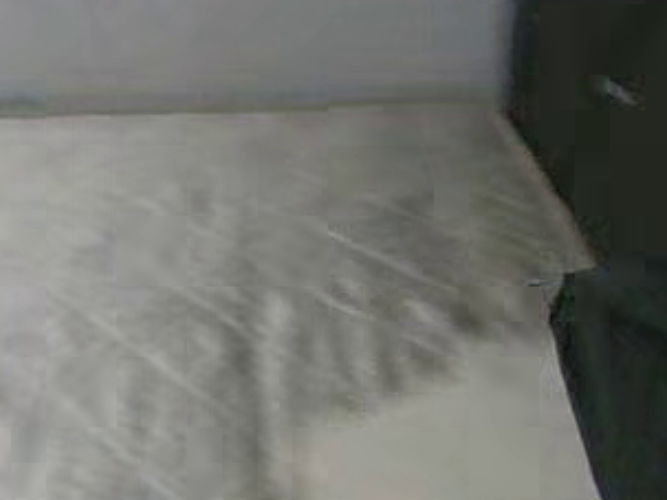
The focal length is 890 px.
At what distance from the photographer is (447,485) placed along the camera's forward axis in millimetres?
441

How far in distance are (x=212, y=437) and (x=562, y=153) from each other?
1.690 ft

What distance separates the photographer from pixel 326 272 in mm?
886

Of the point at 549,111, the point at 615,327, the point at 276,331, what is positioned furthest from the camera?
the point at 549,111

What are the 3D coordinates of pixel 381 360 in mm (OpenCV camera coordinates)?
(39, 93, 770)

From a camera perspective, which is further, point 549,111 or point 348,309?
point 549,111

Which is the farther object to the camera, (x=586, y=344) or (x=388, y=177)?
(x=388, y=177)

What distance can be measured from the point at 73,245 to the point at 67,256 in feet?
0.085

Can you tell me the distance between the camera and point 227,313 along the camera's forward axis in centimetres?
82.4

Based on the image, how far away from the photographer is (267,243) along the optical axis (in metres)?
0.937

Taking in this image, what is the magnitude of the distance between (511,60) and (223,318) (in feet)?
1.914

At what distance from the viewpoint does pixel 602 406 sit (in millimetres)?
98

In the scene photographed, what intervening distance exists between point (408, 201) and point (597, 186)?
0.203 meters

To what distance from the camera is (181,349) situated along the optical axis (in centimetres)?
77.6

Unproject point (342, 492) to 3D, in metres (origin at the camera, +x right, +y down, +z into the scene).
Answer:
(0.004, 0.128, 0.480)

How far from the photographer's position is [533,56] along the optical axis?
1.102m

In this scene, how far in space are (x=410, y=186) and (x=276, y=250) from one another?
0.200 metres

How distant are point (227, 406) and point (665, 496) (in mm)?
642

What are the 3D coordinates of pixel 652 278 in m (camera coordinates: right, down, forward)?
(0.032, 0.003, 0.097)

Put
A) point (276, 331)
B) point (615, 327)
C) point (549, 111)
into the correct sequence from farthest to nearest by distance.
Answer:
point (549, 111) > point (276, 331) > point (615, 327)

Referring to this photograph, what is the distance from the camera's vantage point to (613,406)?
9.6cm

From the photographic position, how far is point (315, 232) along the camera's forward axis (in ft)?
3.134

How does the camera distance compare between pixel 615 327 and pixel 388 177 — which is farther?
pixel 388 177
